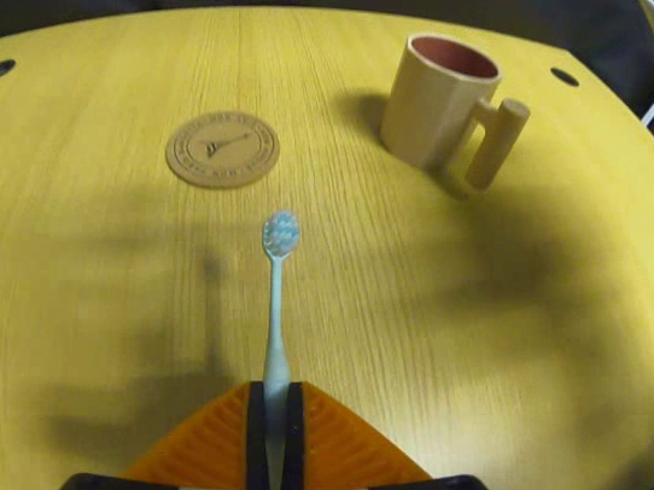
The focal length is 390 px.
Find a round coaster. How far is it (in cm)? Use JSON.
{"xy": [225, 147], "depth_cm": 30.3}
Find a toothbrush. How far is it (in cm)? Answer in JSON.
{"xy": [278, 238], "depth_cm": 17.4}
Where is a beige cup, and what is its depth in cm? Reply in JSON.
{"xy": [450, 75], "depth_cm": 22.6}
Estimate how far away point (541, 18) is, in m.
0.471
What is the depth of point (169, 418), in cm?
17.9
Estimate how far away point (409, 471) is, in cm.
7.8
